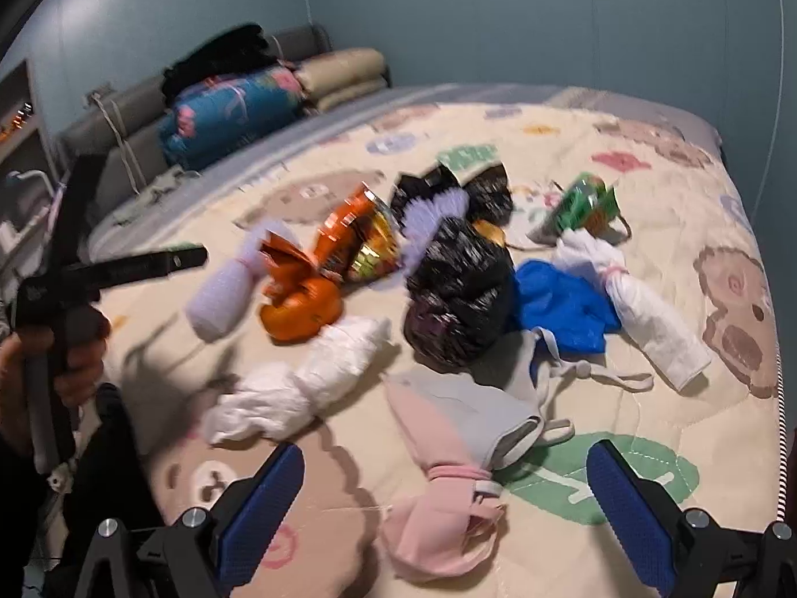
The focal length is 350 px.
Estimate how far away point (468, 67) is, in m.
1.454
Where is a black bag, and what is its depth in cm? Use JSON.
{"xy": [461, 286], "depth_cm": 18.0}
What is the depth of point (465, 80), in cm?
152.2
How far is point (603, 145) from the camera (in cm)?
45.2
